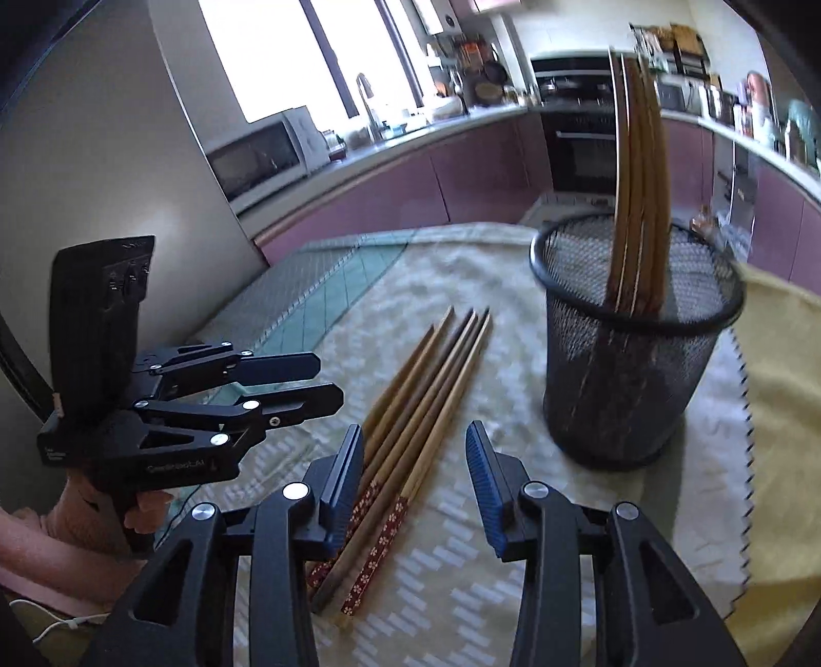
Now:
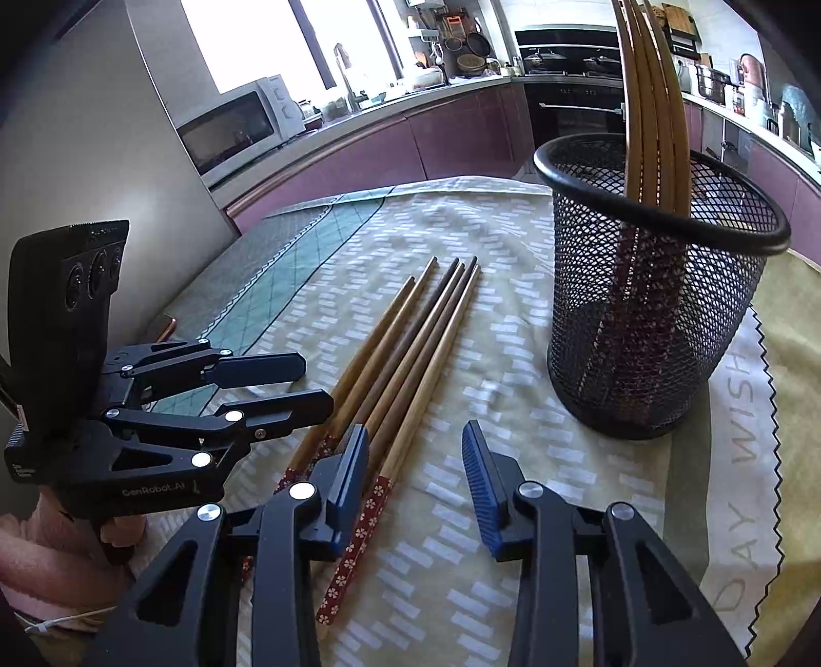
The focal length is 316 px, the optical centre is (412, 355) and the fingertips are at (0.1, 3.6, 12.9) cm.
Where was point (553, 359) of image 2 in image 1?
[548, 402]
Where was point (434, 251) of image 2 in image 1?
[451, 301]
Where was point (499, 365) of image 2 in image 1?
[502, 407]
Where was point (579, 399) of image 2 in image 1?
[567, 436]
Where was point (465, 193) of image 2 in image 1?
[480, 243]
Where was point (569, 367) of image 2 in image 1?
[560, 409]
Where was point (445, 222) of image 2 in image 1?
[462, 272]
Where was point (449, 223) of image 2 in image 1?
[466, 273]
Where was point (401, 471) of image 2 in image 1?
[418, 493]
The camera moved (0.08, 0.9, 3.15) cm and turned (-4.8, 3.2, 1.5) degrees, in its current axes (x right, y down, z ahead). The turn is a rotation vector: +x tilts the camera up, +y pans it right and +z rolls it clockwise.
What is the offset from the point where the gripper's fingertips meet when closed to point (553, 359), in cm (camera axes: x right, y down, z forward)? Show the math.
In image 1: (548, 402)
Lens distortion: small
With the camera's turn undone = (548, 402) rotated by (4.8, -3.2, -1.5) degrees = (527, 371)
Disparity in x = 527 − 553 = -26 px
Pixels from centre = 527 − 412 = 115 px
Depth = (focal length × move right − pixels from centre × move ahead) ÷ disparity = (316 × 0.08 − 115 × 3.15) ÷ (-26) = (25.28 − 362.25) ÷ (-26) = -336.97 ÷ (-26) = 13.0 cm
Right of the camera ≈ 6.3 cm
Down from the camera ≈ 0.2 cm
Offset = (right, down, depth) − fingertips = (6.3, 0.2, 13.0) − (0.1, 3.6, 12.9) = (6.2, -3.4, 0.1) cm
Between the fingers? no
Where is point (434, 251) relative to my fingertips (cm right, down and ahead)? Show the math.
In image 1: (451, 301)
Lens distortion: too large to triangulate
Estimated depth ≈ 23.1 cm
Right of the camera ≈ 1.7 cm
Down from the camera ≈ -7.9 cm
Offset = (right, down, depth) − fingertips = (1.7, -7.9, 23.1) − (0.1, 3.6, 12.9) = (1.6, -11.5, 10.2) cm
Between the fingers? no
